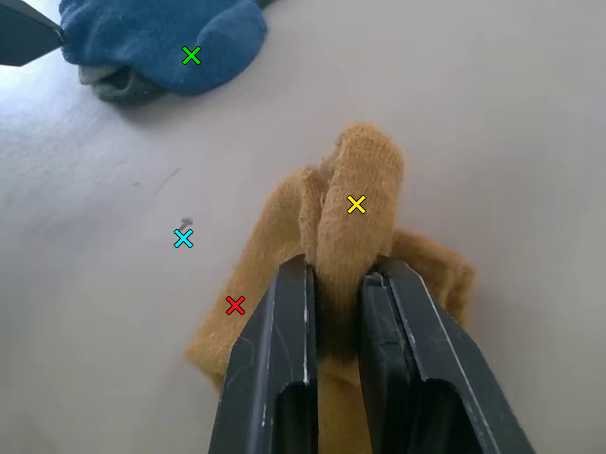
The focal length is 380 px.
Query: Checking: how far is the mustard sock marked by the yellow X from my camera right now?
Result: 7.8 centimeters
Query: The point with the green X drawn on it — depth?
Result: 22.3 centimeters
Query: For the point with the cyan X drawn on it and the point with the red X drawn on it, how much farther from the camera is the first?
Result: 5.9 centimeters
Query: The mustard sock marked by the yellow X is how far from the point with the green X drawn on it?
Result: 19.3 centimeters
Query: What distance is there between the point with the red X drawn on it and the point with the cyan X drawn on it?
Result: 7.1 centimeters
